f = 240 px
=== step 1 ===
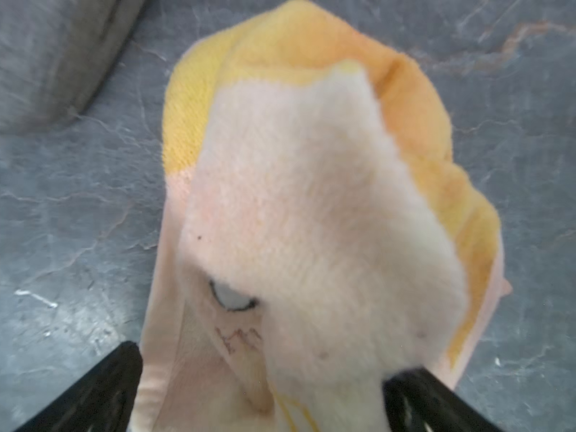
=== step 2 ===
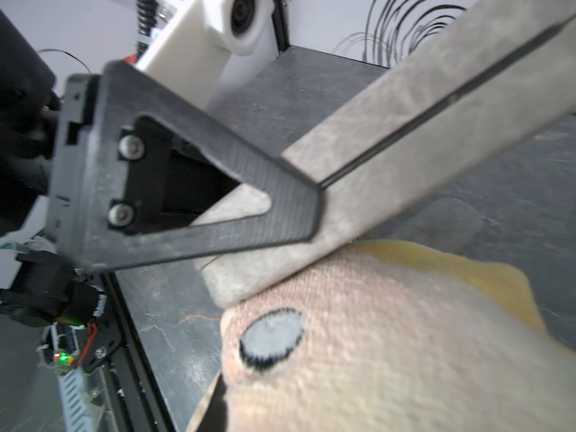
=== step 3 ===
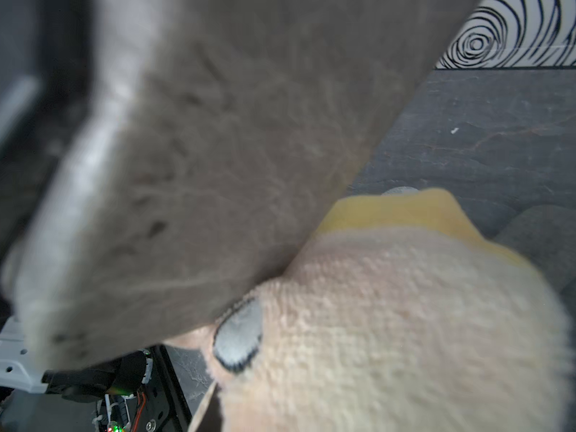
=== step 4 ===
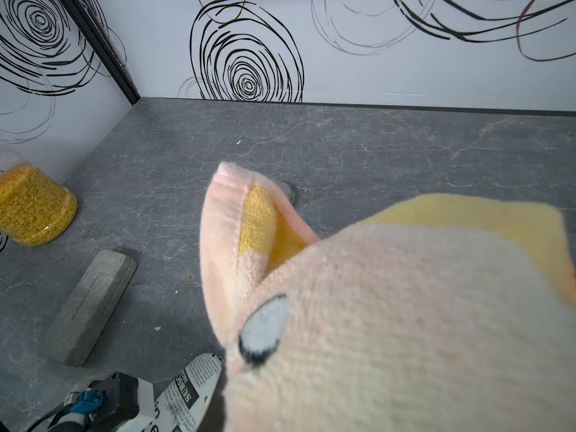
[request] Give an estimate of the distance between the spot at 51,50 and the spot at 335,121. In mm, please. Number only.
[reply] 728
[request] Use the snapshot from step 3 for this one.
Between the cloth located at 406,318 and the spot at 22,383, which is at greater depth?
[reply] spot at 22,383
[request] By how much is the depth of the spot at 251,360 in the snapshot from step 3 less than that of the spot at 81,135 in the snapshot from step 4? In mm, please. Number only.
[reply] 576
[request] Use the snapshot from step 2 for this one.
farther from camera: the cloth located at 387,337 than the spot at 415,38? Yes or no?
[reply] no
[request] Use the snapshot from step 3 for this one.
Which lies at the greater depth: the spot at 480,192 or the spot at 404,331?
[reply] spot at 480,192
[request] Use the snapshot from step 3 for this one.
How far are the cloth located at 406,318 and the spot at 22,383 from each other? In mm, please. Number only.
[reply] 426
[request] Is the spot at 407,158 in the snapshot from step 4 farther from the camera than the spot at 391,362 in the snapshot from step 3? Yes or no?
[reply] yes
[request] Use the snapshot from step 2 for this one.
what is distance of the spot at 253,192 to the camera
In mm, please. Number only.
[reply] 74
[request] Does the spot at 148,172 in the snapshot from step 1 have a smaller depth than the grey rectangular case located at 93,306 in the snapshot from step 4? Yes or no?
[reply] yes
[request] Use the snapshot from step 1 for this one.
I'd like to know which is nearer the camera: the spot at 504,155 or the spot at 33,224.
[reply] spot at 33,224
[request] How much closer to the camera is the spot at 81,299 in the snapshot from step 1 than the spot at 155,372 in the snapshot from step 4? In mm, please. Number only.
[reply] 226
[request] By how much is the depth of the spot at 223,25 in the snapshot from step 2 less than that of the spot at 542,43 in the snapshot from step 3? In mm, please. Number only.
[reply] 317
